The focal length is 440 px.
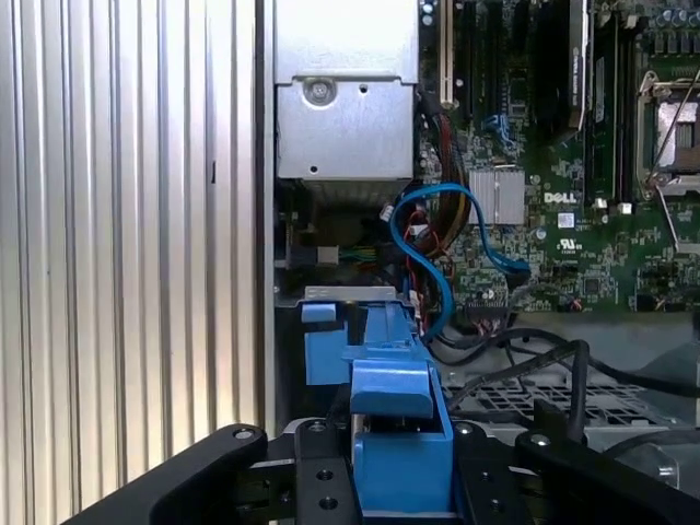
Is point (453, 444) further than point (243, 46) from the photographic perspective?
No

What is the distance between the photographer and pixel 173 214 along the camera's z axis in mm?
357

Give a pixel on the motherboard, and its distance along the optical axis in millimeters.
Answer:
(525,230), 344 millimeters

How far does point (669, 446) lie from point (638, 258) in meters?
0.169

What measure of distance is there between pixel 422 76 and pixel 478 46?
0.163 feet

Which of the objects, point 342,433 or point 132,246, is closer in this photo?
point 342,433

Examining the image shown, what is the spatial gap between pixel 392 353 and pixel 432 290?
0.162m

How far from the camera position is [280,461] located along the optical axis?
104mm

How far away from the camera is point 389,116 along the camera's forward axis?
7.76 inches

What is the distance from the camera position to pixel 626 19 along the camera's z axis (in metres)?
0.325

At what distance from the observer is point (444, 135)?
0.273 meters

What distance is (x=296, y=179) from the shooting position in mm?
202

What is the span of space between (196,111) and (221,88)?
2.8 centimetres

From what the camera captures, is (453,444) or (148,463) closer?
(453,444)

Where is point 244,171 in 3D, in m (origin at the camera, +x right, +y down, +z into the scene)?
(-0.087, -0.081, 0.359)

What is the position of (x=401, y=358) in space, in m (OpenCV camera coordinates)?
(0.016, 0.027, 0.129)

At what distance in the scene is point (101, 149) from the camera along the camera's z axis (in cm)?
35.2

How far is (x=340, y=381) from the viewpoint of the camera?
20.9 centimetres
